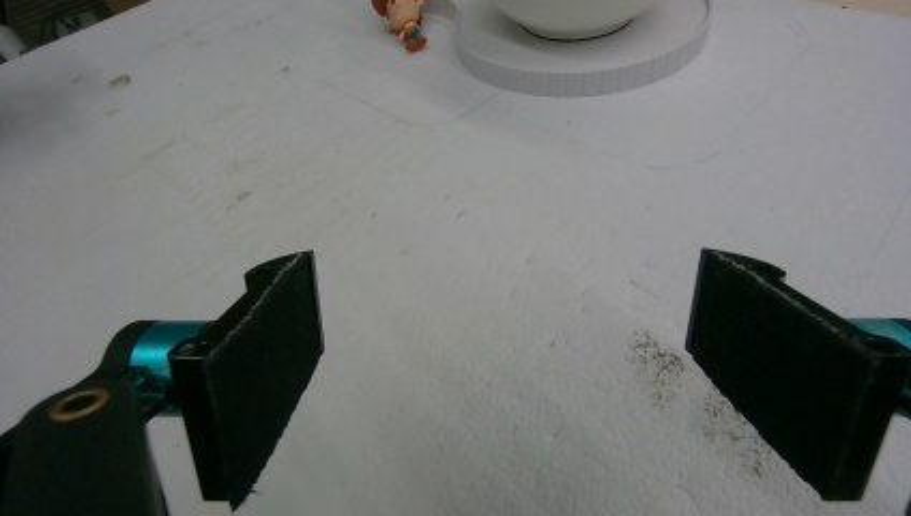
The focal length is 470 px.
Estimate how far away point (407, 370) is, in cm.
17.4
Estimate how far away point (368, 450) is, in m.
0.16
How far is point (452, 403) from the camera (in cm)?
16.3
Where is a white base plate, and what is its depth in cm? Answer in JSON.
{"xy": [615, 63], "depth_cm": 26.7}
